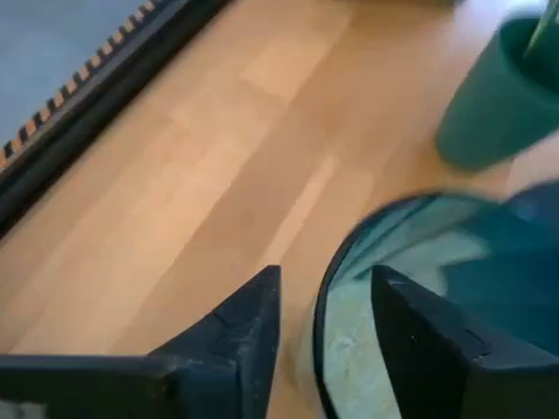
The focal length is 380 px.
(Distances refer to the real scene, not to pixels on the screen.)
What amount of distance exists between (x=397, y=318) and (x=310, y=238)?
0.184 m

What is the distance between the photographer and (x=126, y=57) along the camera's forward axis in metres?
0.286

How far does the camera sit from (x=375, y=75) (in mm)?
335

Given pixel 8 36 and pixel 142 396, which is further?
pixel 8 36

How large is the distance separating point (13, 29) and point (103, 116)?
1.416 meters

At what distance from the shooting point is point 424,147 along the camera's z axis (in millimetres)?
312

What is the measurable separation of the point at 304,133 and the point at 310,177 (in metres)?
0.039

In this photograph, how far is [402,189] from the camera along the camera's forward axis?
0.963ft

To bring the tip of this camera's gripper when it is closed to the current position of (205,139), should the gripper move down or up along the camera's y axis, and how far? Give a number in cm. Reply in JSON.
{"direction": "up", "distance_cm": 7.3}

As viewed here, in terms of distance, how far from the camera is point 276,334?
0.311 ft

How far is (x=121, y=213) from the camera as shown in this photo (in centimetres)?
25.7

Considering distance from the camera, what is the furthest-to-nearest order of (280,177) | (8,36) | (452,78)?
(8,36) → (452,78) → (280,177)

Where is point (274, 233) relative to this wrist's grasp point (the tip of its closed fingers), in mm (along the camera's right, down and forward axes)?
(-17, -3, 157)

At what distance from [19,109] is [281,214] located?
4.170 ft

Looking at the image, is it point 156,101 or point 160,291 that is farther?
point 156,101

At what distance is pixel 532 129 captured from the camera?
0.758 ft

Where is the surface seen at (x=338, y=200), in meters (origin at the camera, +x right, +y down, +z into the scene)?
(0.044, -0.007, 0.283)

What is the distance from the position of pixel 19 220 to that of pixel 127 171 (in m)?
0.073

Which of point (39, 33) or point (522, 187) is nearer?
point (522, 187)

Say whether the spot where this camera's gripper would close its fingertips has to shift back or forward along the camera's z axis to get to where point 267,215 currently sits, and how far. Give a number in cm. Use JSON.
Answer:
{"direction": "forward", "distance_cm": 16.2}

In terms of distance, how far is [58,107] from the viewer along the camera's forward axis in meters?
0.265

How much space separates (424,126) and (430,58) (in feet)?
0.264

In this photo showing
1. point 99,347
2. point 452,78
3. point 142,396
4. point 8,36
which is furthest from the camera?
point 8,36

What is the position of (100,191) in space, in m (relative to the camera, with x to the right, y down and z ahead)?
(-0.122, -0.012, 0.260)

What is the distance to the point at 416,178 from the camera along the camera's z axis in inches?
11.77

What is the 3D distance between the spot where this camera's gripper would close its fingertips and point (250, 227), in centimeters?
16.0

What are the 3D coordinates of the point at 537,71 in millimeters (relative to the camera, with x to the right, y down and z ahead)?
(183, -98, 260)
